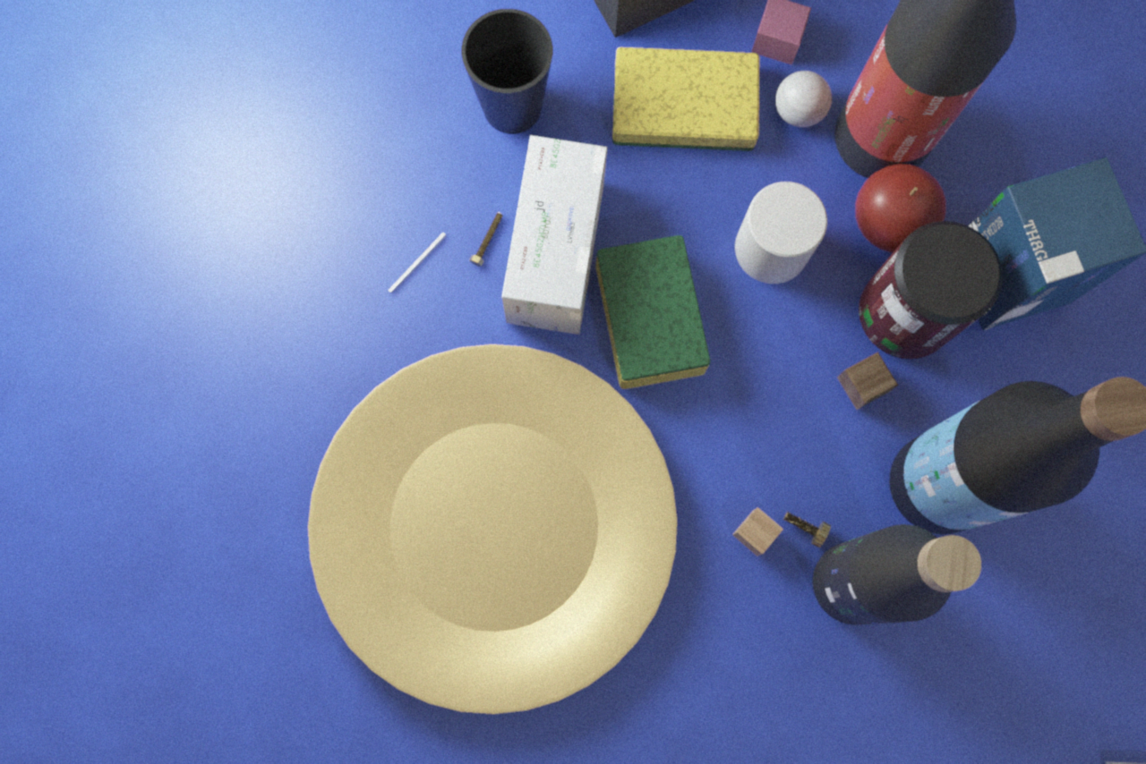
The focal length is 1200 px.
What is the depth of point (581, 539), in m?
0.88
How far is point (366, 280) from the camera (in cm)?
92.7
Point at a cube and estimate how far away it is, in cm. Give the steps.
Position in the image: (781, 30)
Edges: (760, 23), (801, 36)
Span in pixels = √((801 − 760)² + (36 − 23)²) = 43 px
Physical span ≈ 3.3 cm
Distance from the camera = focal length × physical span ÷ span in pixels = 1200 × 3.3 ÷ 43 = 92.1 cm
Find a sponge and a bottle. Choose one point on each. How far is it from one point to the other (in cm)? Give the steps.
Sponge: at (686, 99), depth ≈ 93.4 cm
Bottle: at (893, 575), depth ≈ 71.2 cm
Offset in the image plane ≈ 34.9 cm
Depth offset = 93.4 − 71.2 = 22.2 cm
Distance = √(offset in the image plane² + depth offset²) = √(34.9² + 22.2²) = 41.4 cm
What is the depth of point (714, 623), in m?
0.88
